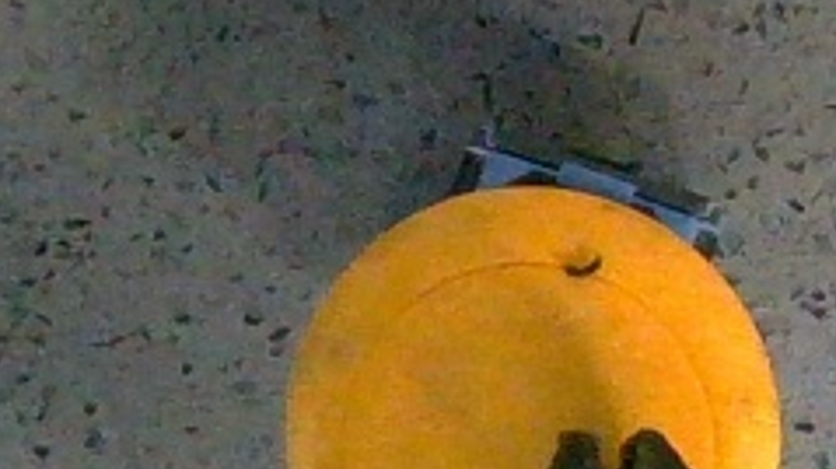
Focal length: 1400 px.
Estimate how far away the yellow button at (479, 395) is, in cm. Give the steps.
Real size ≈ 3.5 cm
Opposite edges: (289, 468), (737, 297)
Size in pixels = √((737 - 289)² + (468 - 297)²) = 480 px
Depth = focal length × real size / size in pixels = 1400 × 3.5 / 480 = 10.2 cm
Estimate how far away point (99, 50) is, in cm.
17.3
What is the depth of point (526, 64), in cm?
17.0
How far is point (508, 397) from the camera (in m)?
0.098
